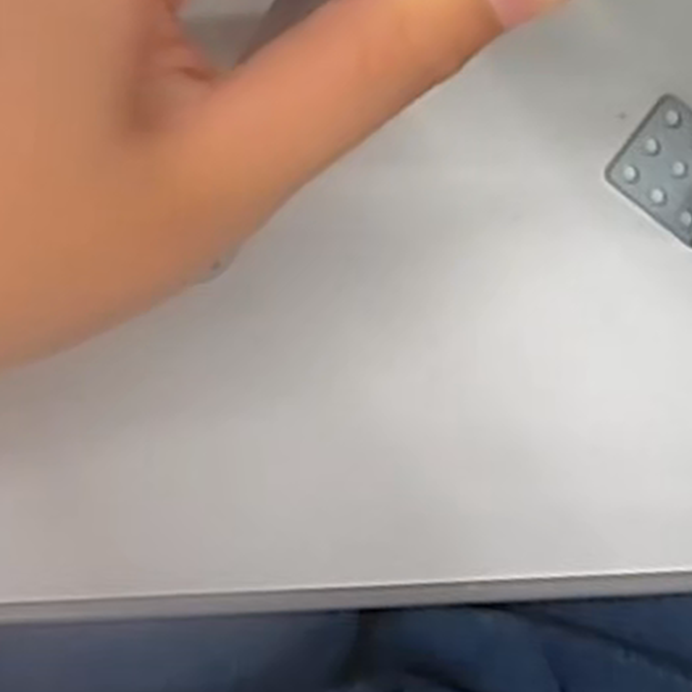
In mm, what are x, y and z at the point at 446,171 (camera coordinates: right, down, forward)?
(22, -39, 258)

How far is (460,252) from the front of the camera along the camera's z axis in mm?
263

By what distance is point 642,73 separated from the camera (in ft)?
0.862

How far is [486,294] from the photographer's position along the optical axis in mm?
266

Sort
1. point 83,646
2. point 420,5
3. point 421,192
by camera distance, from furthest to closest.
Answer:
point 83,646 > point 421,192 > point 420,5

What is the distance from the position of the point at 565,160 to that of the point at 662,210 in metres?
0.024

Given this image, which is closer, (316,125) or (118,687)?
(316,125)

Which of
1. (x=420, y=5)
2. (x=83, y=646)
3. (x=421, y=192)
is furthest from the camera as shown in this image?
(x=83, y=646)

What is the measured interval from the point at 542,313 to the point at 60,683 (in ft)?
0.760

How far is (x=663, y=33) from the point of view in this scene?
0.262 metres

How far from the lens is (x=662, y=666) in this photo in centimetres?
43.6

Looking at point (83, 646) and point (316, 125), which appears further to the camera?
point (83, 646)

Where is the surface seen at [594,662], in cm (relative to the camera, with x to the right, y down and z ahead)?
(8.5, 10.7, 43.6)

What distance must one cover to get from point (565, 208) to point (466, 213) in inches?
0.90

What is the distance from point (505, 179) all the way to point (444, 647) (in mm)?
242

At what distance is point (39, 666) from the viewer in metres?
0.407

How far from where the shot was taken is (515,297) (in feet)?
0.877

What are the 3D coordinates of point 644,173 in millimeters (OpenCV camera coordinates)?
(67, -39, 265)

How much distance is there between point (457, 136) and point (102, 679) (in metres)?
0.246

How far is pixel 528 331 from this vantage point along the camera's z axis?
26.9 cm

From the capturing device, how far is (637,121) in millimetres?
264
